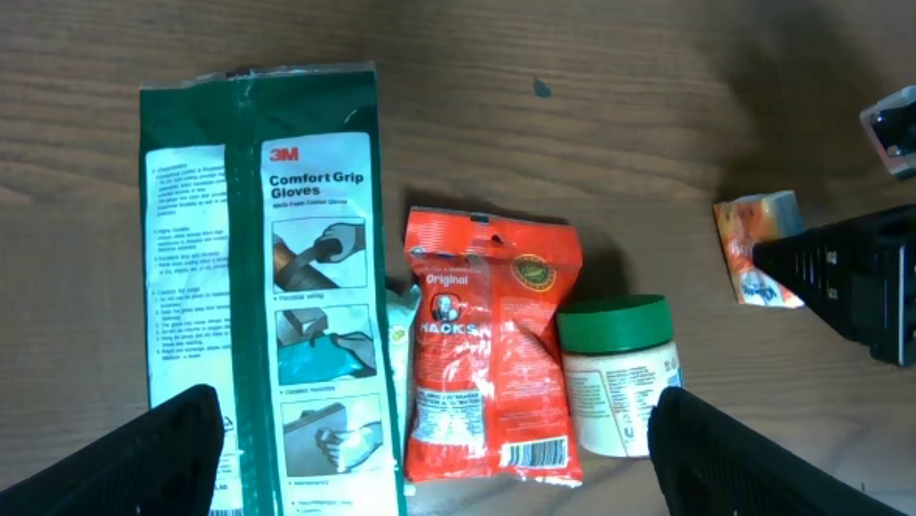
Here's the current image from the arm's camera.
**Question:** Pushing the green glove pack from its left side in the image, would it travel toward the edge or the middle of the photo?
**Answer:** the middle

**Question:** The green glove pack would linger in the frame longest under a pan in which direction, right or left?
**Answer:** left

